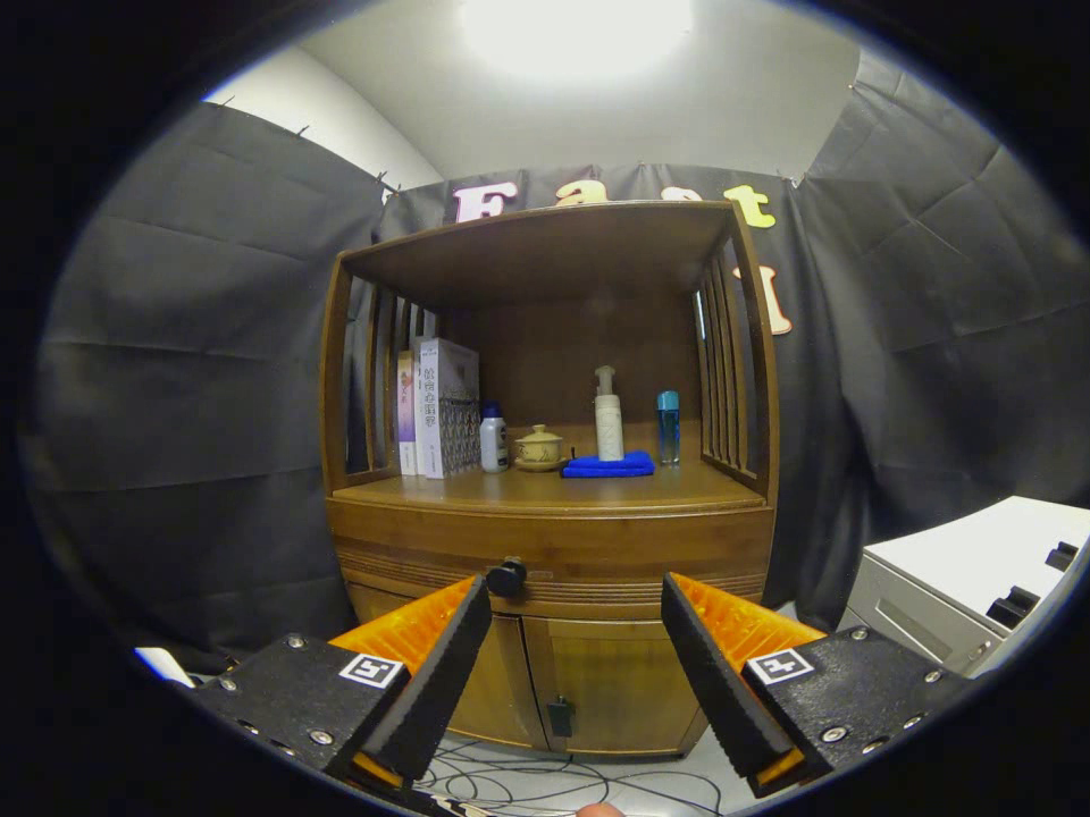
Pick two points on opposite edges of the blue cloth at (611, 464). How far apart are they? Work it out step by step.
Real size ≈ 13.0 cm
Endpoints: (564, 467), (651, 462)
Size in pixels = √((651 - 564)² + (467 - 462)²) = 87 px
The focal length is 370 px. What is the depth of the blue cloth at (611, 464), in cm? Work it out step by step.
Depth = focal length · real size / size in pixels = 370 · 13.0 / 87 = 55.3 cm
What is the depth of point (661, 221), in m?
0.380
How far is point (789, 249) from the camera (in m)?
1.023
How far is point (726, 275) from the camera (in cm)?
42.3
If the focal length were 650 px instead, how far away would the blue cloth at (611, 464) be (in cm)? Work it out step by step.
Depth = focal length · real size / size in pixels = 650 · 13.0 / 87 = 97.1 cm
